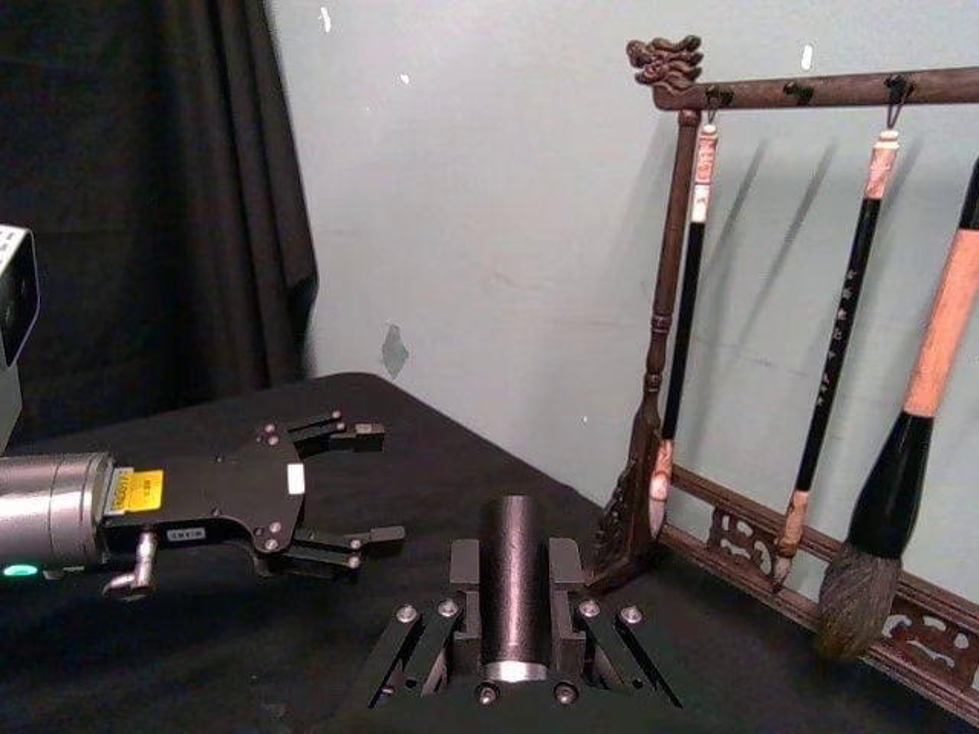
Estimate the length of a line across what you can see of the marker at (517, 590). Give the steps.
Real size ≈ 1.7 cm
Endpoints: (479, 590), (551, 590)
Apparent size = 551 - 479 = 72 px
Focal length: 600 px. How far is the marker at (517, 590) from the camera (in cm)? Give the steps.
Distance = focal length * real size / apparent size = 600 * 1.7 / 72 = 14.2 cm
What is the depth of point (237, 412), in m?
0.717
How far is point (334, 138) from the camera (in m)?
0.797
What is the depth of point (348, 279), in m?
0.860
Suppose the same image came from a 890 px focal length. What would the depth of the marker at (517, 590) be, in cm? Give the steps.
Distance = focal length * real size / apparent size = 890 * 1.7 / 72 = 21.0 cm
